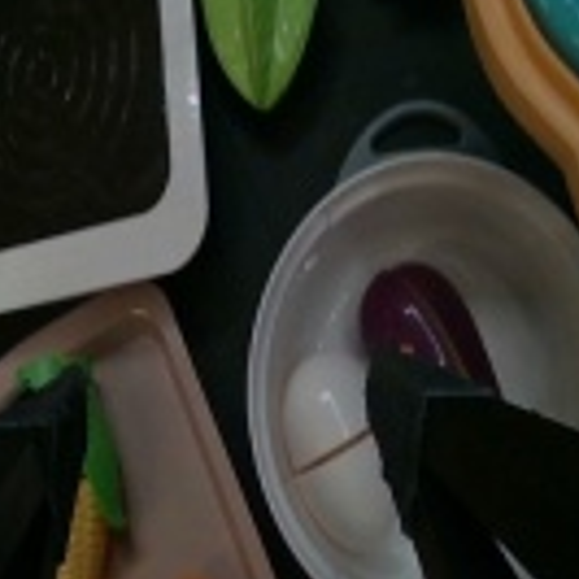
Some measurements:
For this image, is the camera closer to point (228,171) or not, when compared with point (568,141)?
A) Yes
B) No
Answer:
B)
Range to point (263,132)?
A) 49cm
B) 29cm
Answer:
B)
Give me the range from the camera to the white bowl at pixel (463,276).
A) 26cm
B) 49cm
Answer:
A)
